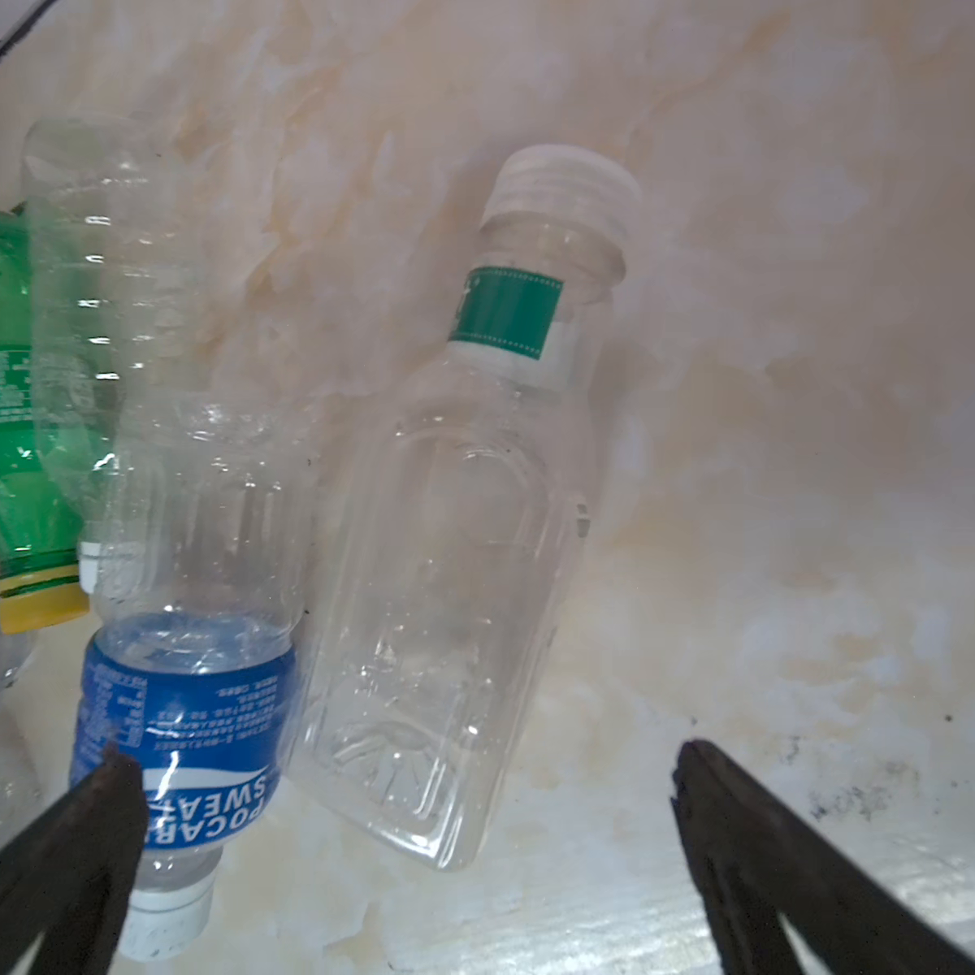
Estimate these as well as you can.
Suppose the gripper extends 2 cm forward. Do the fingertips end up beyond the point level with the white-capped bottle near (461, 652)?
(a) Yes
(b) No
b
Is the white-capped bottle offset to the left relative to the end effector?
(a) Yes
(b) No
b
